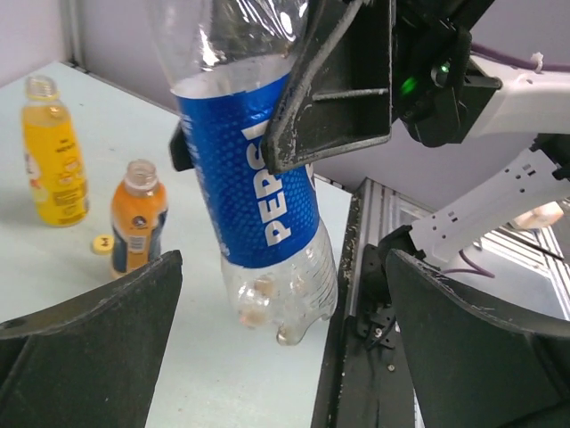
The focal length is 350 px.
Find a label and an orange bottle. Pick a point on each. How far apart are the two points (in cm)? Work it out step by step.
Label: at (264, 214), depth ~ 14.1 cm
Orange bottle: at (139, 207), depth ~ 35.6 cm
Offset in the image plane ~ 14.3 cm
Depth offset = 35.6 - 14.1 = 21.5 cm
Total distance = sqrt(offset in the image plane**2 + depth offset**2) = sqrt(14.3**2 + 21.5**2) = 25.8 cm
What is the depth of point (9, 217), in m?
0.489
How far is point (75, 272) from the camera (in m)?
0.472
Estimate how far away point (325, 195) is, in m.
0.754
